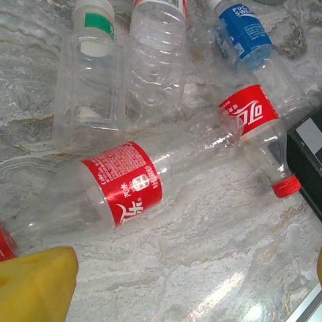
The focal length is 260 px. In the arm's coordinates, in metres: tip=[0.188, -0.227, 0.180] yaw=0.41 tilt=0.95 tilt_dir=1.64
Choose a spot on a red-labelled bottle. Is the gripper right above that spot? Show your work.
Red-labelled bottle: pixel (118, 191)
Spot straight below the gripper: (117, 272)
Gap right in the picture ~ -0.015 m
Gap up in the picture ~ 0.053 m
Picture right, in the arm's axes = (cos(yaw), sin(yaw)) = (cos(0.41), sin(0.41)) = (0.917, 0.399)
Picture up, in the arm's axes = (-sin(yaw), cos(yaw)) = (-0.399, 0.917)
Move = gap right * picture right + gap up * picture up = -0.015 * (0.917, 0.399) + 0.053 * (-0.399, 0.917) = (-0.035, 0.043) m
Target = tip + move = (0.188, -0.227) + (-0.035, 0.043) = (0.153, -0.184) m
Length of the move = sqrt((-0.035)**2 + 0.043**2) = 0.055 m
Lined up (within 0.02 m)? 0.055 >= 0.02, so no
